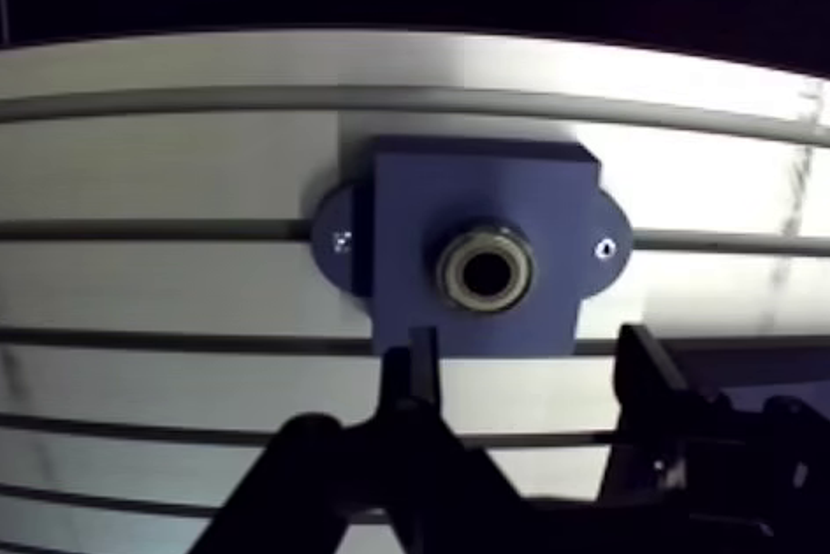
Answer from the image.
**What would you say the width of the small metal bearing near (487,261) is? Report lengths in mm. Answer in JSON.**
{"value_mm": 32}

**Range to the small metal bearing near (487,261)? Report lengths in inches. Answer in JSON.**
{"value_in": 8.8}

